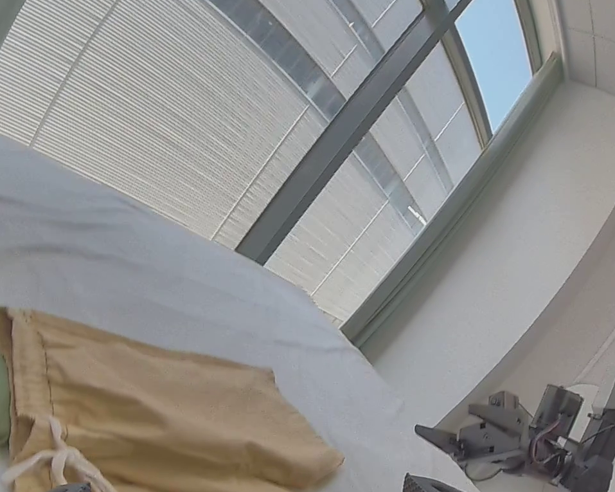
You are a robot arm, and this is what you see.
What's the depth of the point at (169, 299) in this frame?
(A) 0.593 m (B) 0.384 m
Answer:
(A) 0.593 m
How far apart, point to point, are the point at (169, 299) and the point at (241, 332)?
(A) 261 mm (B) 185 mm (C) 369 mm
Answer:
(B) 185 mm
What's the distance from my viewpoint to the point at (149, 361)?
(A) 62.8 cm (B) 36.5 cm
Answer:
(B) 36.5 cm
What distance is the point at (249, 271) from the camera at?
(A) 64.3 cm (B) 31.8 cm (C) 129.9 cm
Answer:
(C) 129.9 cm
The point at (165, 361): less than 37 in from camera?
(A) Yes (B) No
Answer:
(A) Yes
